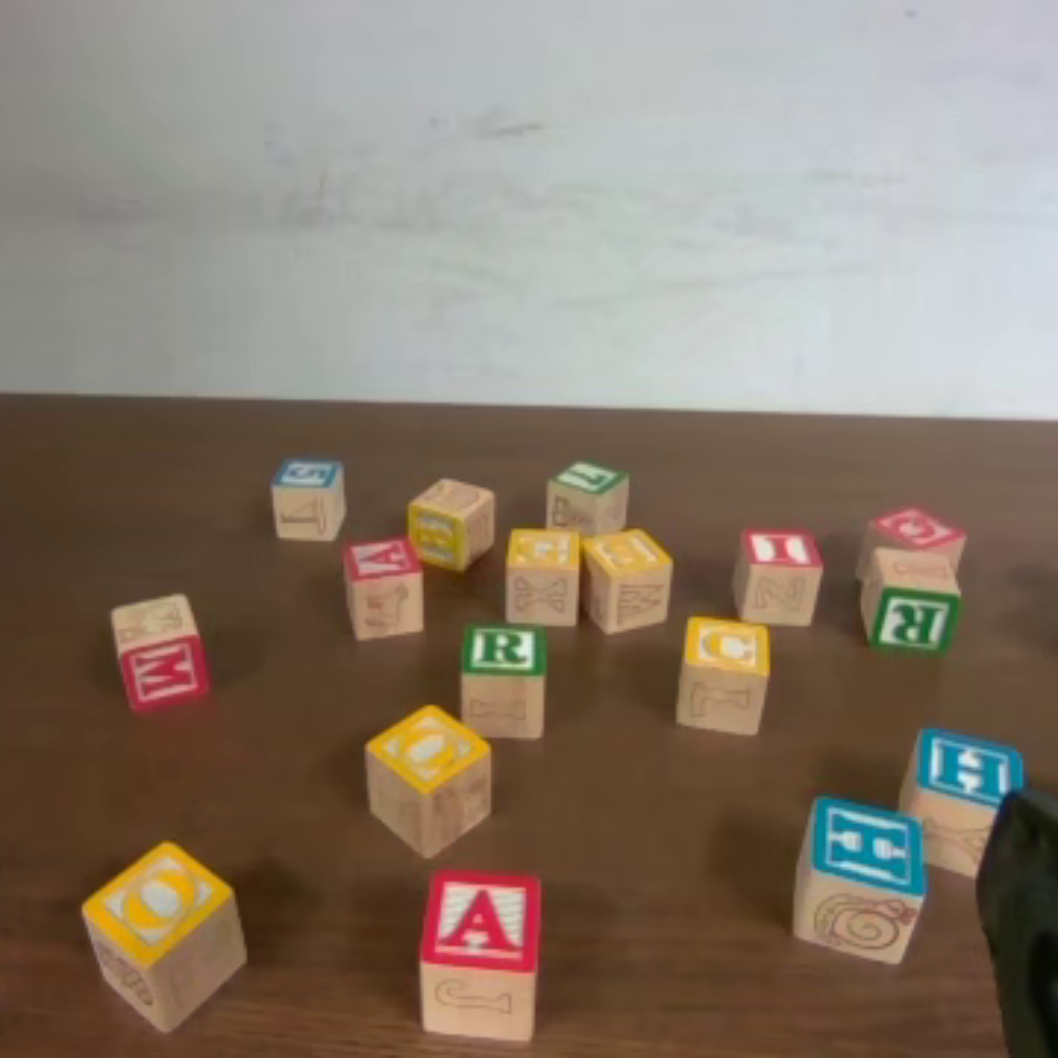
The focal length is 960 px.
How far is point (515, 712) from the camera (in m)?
0.349
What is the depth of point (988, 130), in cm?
51.5
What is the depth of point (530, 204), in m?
0.560
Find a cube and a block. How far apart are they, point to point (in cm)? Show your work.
Cube: pixel (859, 891), depth ≈ 26.1 cm
Block: pixel (163, 912), depth ≈ 25.5 cm
Difference across the image ≈ 19.0 cm
Depth difference = 26.1 - 25.5 = 0.6 cm
Straight-line distance = √(difference across the image² + depth difference²) = √(19.0² + 0.6²) = 19.0 cm
